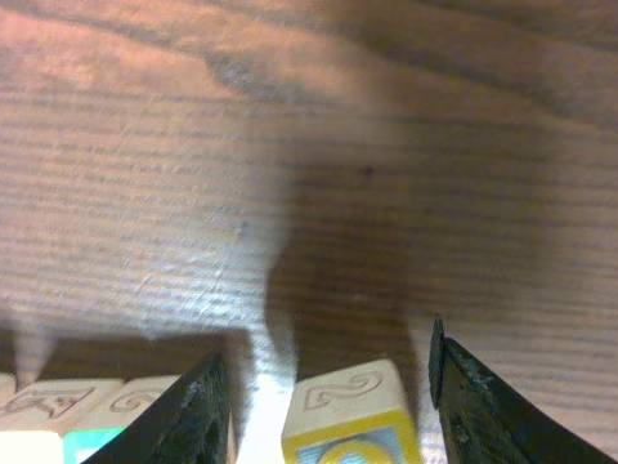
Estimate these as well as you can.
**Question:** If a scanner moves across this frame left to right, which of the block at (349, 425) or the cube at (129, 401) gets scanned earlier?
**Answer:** The cube

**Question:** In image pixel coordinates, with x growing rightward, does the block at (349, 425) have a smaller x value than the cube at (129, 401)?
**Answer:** No

